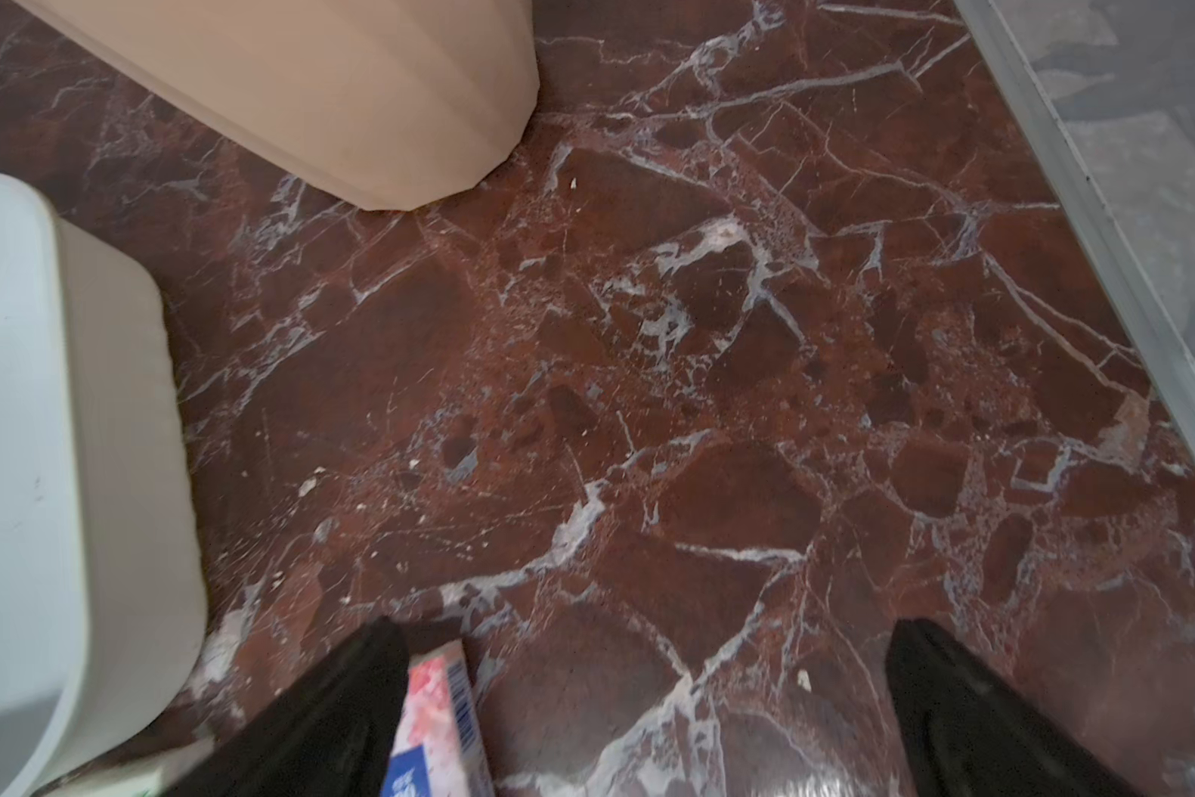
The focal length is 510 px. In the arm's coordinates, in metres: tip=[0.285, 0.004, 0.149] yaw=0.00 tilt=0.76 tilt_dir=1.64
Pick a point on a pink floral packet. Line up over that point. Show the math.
Pink floral packet: pixel (438, 761)
Going straight down, the gripper lands at: (668, 563)
Offset right in the picture ≈ -0.085 m
Offset up in the picture ≈ -0.063 m
Picture right, in the arm's axes = (cos(yaw), sin(yaw)) = (cos(0.00), sin(0.00)) = (1.000, 0.000)
Picture up, in the arm's axes = (-sin(yaw), cos(yaw)) = (0.000, 1.000)
Move = offset right × picture right + offset up × picture up = -0.085 × (1.000, 0.000) + (-0.063) × (0.000, 1.000) = (-0.085, -0.063) m
New position = tip + move = (0.285, 0.004) + (-0.085, -0.063) = (0.200, -0.059) m
Distance to move = √((-0.085)² + (-0.063)²) = 0.106 m
Lined up to begin with (within 0.02 m)? 0.106 ≥ 0.02, so no
